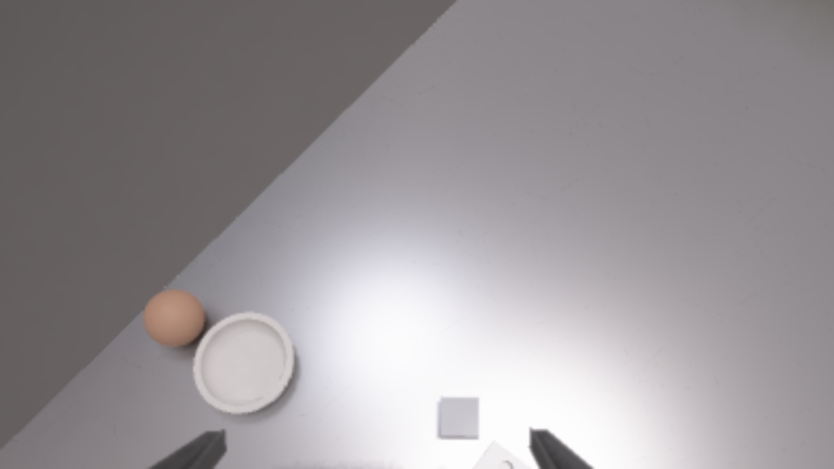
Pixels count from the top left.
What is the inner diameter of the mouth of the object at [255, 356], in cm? 6.4cm
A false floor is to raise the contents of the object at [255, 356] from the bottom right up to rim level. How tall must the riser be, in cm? 1.4cm
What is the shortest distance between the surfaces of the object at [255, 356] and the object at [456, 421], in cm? 10.8cm
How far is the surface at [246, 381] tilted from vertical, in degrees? 90 deg
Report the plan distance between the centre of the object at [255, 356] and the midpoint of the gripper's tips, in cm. 14.8cm
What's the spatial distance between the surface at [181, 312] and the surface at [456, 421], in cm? 20.9cm
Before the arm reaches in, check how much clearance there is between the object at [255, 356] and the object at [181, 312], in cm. 0.6cm
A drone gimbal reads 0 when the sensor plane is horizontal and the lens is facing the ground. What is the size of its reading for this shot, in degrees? 26 deg
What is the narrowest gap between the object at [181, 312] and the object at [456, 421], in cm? 18.5cm
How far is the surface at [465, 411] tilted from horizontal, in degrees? 0 deg
